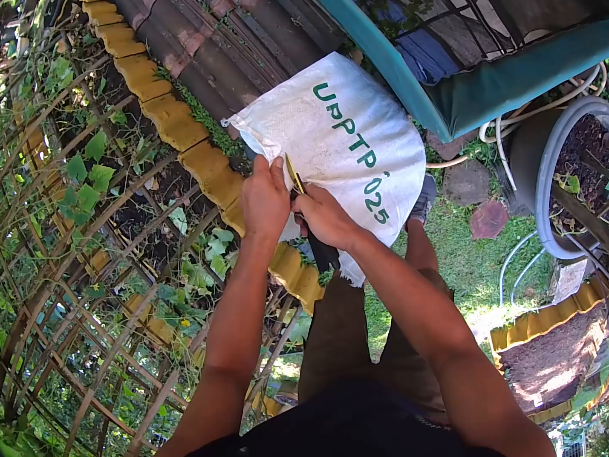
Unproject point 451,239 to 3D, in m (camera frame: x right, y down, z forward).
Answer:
(0.675, 0.055, 1.070)

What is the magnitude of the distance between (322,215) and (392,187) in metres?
0.30

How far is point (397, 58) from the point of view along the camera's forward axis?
334mm

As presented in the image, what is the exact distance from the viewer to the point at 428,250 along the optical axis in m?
0.80

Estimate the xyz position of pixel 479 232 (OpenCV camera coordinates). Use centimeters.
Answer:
(75.3, 2.3, 94.9)

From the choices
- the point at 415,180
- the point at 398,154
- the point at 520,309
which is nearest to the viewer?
the point at 398,154

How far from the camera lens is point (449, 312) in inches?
11.50

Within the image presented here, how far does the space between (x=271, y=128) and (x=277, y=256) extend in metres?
0.89

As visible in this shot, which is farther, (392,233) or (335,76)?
(392,233)

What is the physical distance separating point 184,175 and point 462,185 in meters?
1.22

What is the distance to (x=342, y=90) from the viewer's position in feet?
1.62

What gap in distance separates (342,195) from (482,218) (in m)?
0.77

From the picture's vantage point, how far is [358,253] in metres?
0.36

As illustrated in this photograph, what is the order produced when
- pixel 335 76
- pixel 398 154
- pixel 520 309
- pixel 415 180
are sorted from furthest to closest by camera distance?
pixel 520 309, pixel 415 180, pixel 398 154, pixel 335 76

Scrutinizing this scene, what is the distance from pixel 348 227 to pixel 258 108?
26.1 cm

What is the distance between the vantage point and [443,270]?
1.17m

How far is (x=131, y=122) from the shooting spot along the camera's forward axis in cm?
108.7

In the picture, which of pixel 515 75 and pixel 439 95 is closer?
pixel 515 75

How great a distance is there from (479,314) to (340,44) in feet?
5.26

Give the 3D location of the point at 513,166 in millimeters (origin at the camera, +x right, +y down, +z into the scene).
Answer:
(704, -209, 657)

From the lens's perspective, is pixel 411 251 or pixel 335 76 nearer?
pixel 335 76

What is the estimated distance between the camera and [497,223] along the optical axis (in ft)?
2.96

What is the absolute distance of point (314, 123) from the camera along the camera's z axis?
0.43 meters
